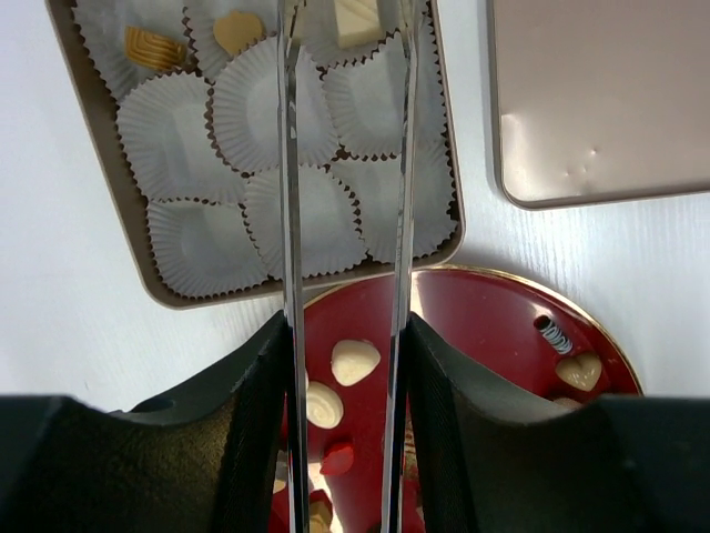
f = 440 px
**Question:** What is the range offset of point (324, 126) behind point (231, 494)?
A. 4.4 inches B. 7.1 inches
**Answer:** B.

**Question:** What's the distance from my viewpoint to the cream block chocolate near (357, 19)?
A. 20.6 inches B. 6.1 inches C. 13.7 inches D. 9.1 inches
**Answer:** D.

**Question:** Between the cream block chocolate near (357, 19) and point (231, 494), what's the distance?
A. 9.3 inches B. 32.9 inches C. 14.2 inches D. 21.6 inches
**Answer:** A.

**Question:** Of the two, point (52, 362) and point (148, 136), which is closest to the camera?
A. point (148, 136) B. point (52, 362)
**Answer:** A.

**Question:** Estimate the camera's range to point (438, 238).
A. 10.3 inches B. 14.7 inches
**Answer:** A.

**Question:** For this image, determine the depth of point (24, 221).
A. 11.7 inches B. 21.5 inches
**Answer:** A.

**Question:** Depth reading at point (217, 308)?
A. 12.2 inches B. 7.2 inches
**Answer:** A.

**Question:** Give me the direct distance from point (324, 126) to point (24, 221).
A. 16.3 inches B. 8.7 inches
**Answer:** B.

